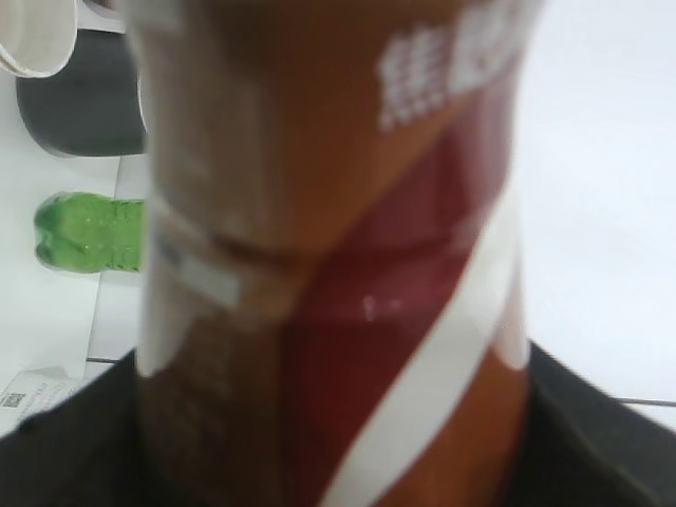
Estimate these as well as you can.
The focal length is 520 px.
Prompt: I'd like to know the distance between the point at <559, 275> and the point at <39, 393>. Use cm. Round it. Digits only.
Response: 47

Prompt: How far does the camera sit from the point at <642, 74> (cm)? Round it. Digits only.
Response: 51

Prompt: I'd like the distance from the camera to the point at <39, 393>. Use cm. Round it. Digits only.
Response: 34

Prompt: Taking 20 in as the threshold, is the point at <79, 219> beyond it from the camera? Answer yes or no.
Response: no

